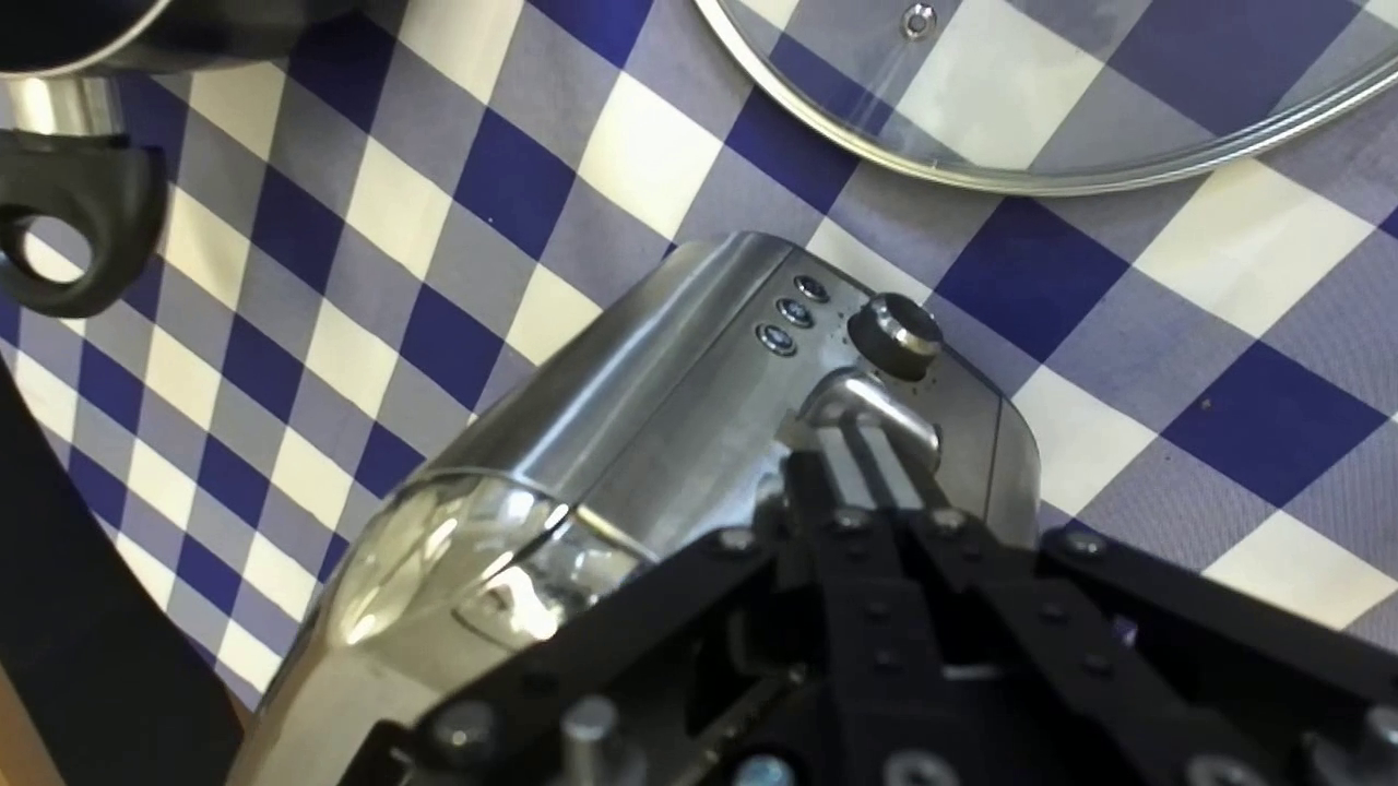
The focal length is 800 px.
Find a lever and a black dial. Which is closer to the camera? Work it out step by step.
Lever: pixel (873, 401), depth ≈ 20.0 cm
Black dial: pixel (897, 333), depth ≈ 22.6 cm
Comparison: 20.0 < 22.6
Answer: lever
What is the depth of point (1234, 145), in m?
0.223
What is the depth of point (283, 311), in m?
0.383
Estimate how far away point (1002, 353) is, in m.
0.272
